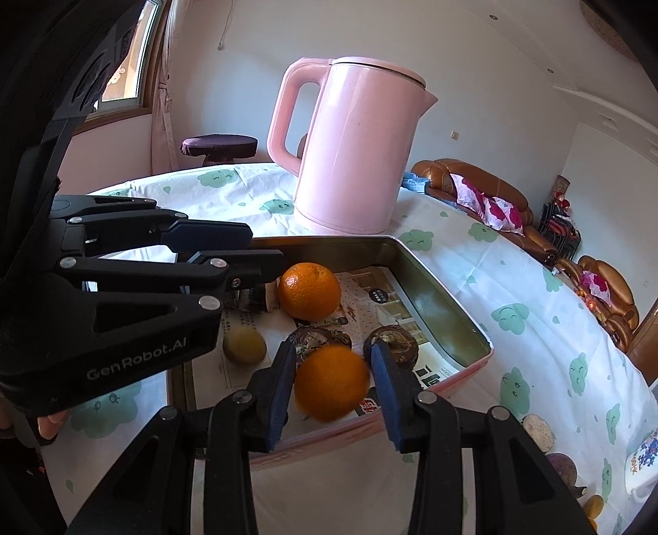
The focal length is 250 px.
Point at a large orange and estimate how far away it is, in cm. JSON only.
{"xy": [309, 290], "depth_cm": 17.5}
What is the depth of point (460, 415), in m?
0.070
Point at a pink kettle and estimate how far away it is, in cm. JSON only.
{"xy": [371, 105], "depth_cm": 21.8}
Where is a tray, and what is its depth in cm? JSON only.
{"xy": [464, 348], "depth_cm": 17.4}
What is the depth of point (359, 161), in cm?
25.8
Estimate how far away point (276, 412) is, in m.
0.074
